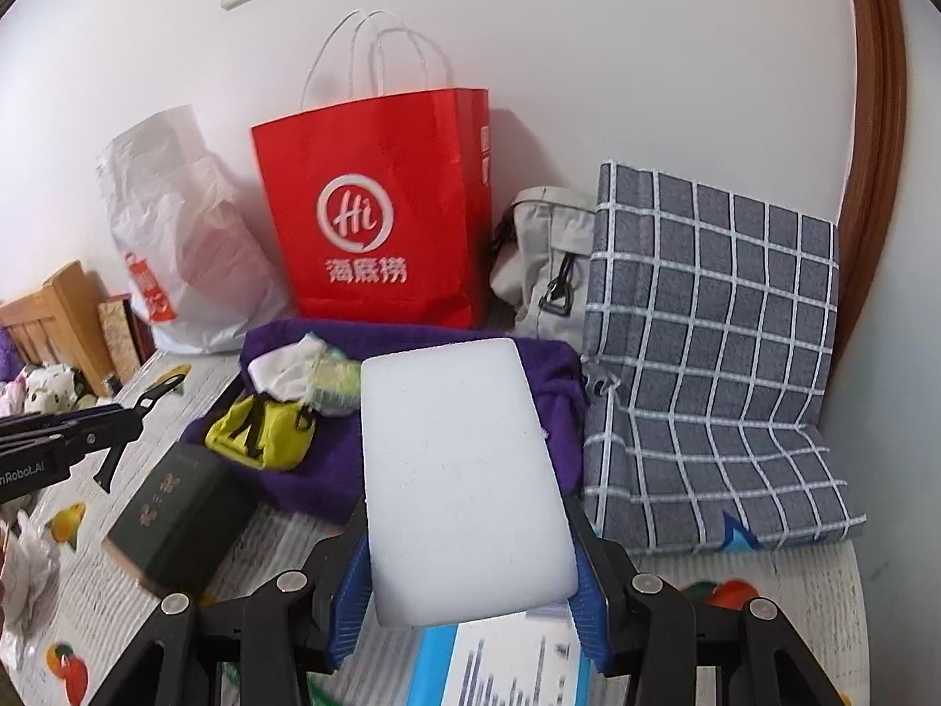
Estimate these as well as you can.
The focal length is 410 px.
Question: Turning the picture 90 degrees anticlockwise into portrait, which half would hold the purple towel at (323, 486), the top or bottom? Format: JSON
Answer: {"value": "bottom"}

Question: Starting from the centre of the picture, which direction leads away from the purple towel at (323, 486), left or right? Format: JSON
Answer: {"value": "right"}

